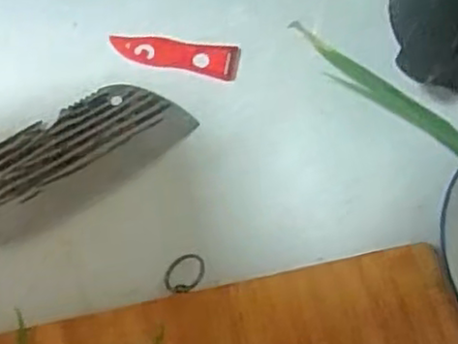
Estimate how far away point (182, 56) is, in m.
0.56
